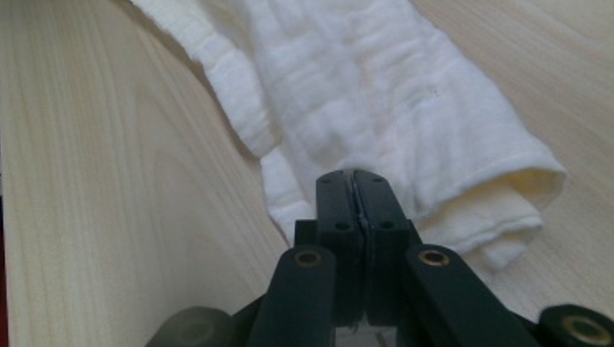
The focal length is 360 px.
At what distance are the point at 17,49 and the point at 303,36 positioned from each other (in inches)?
7.64

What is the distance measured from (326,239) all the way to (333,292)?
16 mm

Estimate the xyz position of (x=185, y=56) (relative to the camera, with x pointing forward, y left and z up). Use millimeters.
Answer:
(175, 59, 57)

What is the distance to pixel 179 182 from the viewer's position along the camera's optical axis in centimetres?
13.9

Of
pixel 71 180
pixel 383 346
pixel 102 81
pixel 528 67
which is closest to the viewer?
pixel 383 346

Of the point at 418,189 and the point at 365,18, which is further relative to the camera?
the point at 365,18

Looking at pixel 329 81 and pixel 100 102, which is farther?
pixel 100 102

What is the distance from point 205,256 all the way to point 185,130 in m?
0.058

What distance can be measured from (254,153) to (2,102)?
15.9 centimetres

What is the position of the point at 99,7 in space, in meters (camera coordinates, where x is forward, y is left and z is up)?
(0.216, 0.124, 0.099)

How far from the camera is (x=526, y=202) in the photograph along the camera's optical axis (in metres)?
0.083

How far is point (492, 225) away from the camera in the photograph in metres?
0.082

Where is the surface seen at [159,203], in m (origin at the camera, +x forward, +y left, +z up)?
(0.136, 0.056, -0.012)

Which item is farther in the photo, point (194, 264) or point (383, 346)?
point (194, 264)

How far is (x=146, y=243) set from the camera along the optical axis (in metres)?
0.129

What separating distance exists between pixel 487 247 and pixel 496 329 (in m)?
0.037

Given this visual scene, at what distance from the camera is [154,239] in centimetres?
12.9

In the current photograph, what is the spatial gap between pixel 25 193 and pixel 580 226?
209mm

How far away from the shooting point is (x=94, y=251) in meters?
0.133

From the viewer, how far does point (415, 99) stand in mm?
102

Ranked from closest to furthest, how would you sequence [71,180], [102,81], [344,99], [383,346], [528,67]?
[383,346] → [344,99] → [528,67] → [71,180] → [102,81]

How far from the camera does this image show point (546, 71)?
0.125 m

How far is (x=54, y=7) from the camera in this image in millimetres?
228
